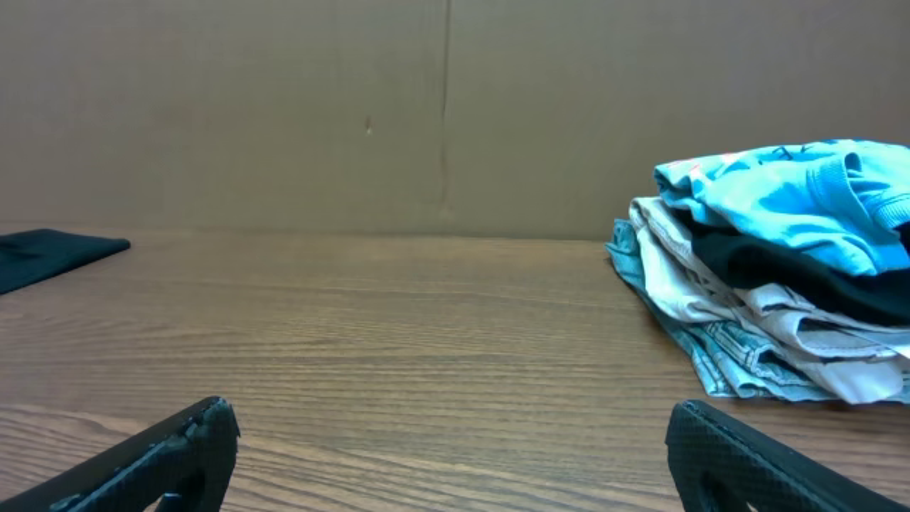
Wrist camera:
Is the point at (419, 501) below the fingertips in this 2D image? Yep
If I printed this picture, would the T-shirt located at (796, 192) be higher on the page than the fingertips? Yep
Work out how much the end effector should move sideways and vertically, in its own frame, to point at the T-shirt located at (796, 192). Right: 0.237 meters, down: 0.021 meters
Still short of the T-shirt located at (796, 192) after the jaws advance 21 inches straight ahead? Nope
